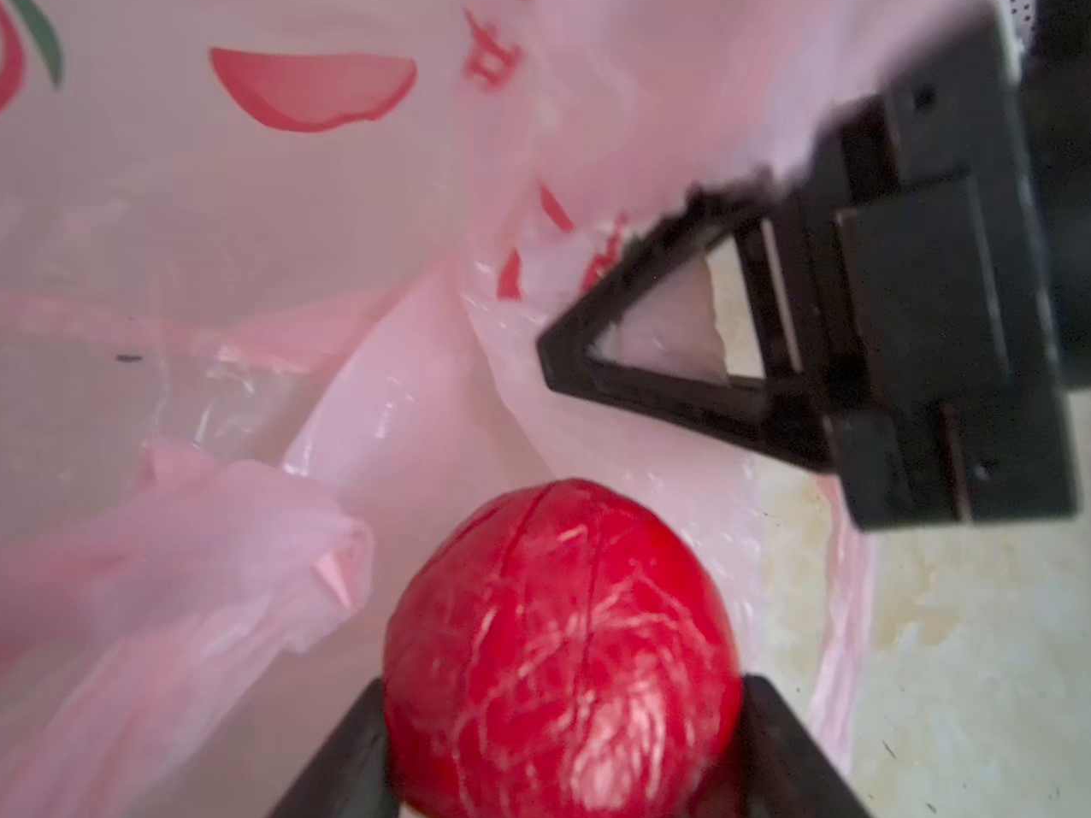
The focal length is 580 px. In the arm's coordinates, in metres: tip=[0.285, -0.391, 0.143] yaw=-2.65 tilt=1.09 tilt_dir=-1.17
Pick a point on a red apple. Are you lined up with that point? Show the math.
Red apple: pixel (557, 658)
Spot straight below the gripper: (560, 709)
Error right in the picture ≈ -0.005 m
Error up in the picture ≈ 0.003 m
Picture right, in the arm's axes = (cos(yaw), sin(yaw)) = (cos(-2.65), sin(-2.65)) = (-0.882, -0.472)
Picture up, in the arm's axes = (-sin(yaw), cos(yaw)) = (0.472, -0.882)
Move = error right × picture right + error up × picture up = -0.005 × (-0.882, -0.472) + 0.003 × (0.472, -0.882) = (0.006, 0.000) m
New position = tip + move = (0.285, -0.391) + (0.006, 0.000) = (0.291, -0.391) m
Distance to move = √(0.006² + 0.000²) = 0.006 m
Lined up (within 0.02 m)? 0.006 < 0.02, so yes
